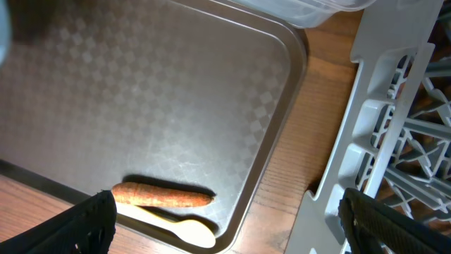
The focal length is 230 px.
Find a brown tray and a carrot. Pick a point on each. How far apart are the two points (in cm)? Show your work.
Brown tray: pixel (149, 85), depth ≈ 27.6 cm
Carrot: pixel (138, 194), depth ≈ 27.7 cm
Difference across the image ≈ 13.3 cm
Depth difference = 27.7 − 27.6 = 0.1 cm
Straight-line distance = √(difference across the image² + depth difference²) = √(13.3² + 0.1²) = 13.3 cm
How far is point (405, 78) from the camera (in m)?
0.224
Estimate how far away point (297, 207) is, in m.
0.282
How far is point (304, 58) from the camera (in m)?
0.247
